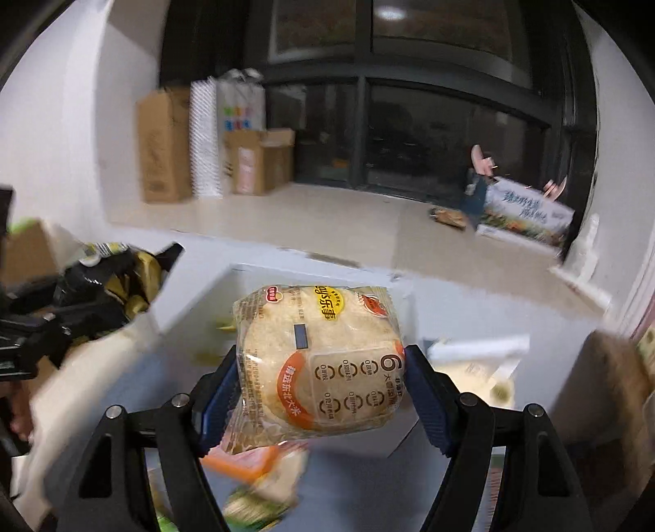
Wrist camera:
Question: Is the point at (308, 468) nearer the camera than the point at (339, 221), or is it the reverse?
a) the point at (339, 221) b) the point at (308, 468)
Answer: b) the point at (308, 468)

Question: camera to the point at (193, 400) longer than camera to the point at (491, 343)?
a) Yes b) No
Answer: b) No

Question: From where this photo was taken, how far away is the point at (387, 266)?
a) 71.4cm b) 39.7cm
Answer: b) 39.7cm

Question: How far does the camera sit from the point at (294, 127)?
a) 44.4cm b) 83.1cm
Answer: b) 83.1cm

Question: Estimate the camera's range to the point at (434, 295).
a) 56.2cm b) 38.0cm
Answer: b) 38.0cm

